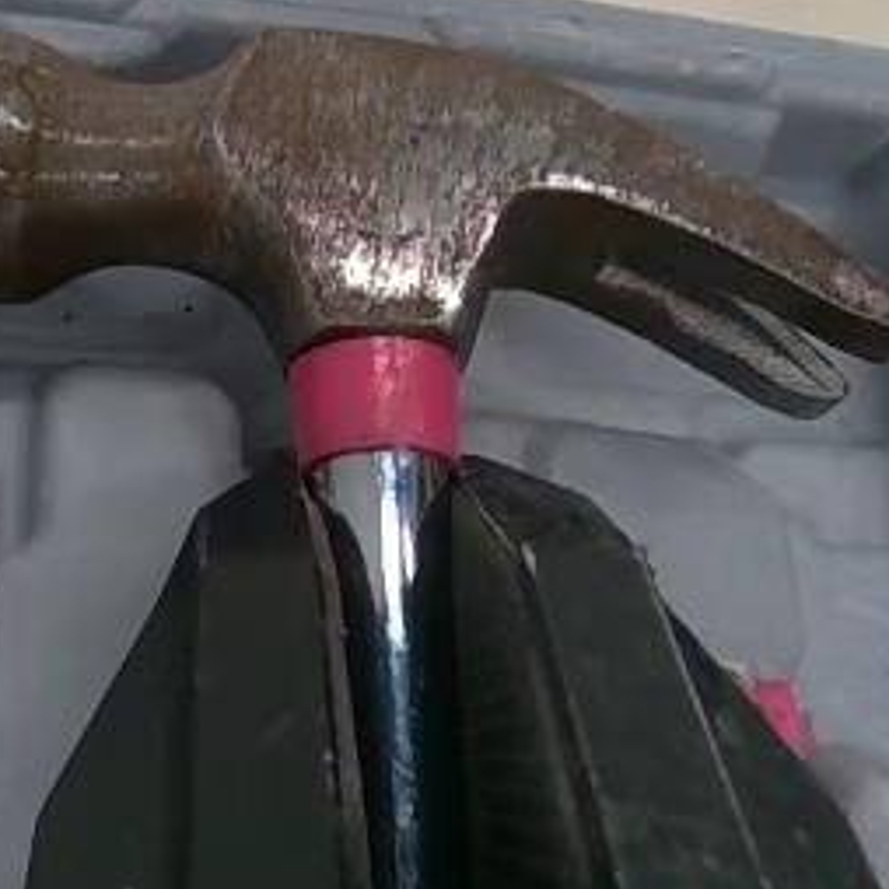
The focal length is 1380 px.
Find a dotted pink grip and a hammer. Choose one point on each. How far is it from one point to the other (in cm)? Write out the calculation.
Dotted pink grip: at (369, 393), depth ≈ 9.8 cm
Hammer: at (362, 183), depth ≈ 10.2 cm
Offset in the image plane ≈ 1.5 cm
Depth offset = 10.2 - 9.8 = 0.4 cm
Total distance = √(offset in the image plane² + depth offset²) = √(1.5² + 0.4²) = 1.6 cm
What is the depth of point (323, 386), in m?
0.099
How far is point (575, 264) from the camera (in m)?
0.108
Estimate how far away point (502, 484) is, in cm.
9.4
